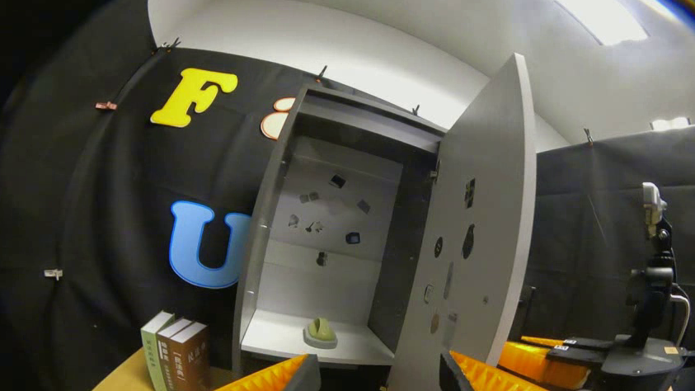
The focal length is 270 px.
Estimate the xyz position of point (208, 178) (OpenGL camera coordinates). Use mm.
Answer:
(-502, 85, -864)

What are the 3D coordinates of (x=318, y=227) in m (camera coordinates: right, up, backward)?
(-0.090, -0.109, -0.803)

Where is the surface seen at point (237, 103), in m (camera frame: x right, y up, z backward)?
(-0.450, 0.431, -0.946)

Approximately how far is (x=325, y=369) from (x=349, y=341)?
0.23 meters

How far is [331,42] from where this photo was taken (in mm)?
1215

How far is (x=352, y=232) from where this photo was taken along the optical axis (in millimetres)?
824

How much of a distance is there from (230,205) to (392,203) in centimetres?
57.3

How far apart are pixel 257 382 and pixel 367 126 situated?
0.61m

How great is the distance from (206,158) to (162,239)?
36.2 centimetres

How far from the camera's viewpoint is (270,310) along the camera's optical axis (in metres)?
0.71

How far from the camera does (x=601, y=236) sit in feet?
2.11

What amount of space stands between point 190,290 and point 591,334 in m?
1.47

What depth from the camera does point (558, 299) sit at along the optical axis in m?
0.71

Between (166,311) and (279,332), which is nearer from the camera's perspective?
(279,332)

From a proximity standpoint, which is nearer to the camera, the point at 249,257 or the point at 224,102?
the point at 249,257

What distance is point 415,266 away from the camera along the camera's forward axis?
556mm

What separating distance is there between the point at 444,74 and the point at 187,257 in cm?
171.3

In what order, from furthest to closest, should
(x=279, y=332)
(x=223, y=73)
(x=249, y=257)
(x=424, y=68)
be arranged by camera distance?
(x=424, y=68) > (x=223, y=73) > (x=279, y=332) > (x=249, y=257)

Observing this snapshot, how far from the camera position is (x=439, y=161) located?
57.9 centimetres

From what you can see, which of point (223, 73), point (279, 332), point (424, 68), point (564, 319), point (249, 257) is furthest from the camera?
point (424, 68)

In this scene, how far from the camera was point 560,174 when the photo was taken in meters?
0.94

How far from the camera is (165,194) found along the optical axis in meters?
0.79
